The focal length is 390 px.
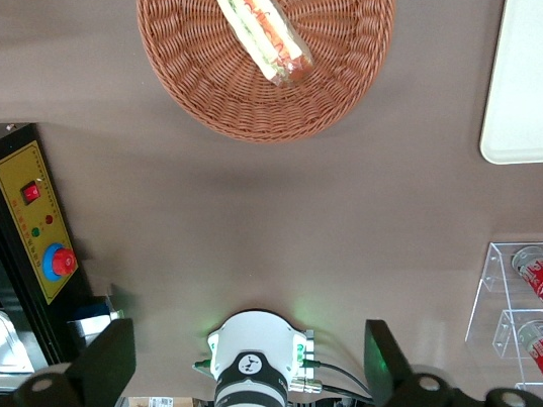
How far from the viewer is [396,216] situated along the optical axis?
62.4cm

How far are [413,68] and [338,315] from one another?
0.453m

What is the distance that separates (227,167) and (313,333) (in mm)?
379

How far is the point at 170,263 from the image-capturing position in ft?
2.282

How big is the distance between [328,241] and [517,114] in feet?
1.094

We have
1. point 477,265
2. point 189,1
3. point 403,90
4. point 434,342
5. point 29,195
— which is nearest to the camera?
point 189,1

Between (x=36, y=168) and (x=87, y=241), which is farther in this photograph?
(x=87, y=241)

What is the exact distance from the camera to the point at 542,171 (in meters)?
0.570

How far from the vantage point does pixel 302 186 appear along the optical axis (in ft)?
1.993

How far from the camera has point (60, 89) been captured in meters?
0.556

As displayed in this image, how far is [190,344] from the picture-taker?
0.796 meters

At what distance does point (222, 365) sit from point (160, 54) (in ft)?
1.602

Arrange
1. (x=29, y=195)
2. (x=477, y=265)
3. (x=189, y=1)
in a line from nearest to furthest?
(x=189, y=1)
(x=29, y=195)
(x=477, y=265)

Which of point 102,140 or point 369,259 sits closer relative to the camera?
point 102,140

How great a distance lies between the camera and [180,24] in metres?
0.496

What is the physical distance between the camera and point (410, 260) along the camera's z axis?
66.3 cm

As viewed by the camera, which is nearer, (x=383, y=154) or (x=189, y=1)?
(x=189, y=1)

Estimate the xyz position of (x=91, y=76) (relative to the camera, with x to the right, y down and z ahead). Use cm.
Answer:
(-24.8, -17.6, 54.4)

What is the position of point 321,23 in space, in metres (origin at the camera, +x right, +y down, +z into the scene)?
(0.062, -0.224, 0.483)

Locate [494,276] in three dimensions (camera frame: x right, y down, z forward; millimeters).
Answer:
(385, 126, 662)

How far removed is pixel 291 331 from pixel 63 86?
0.544m

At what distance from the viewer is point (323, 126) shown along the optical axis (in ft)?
1.650

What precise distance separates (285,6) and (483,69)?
0.273 meters
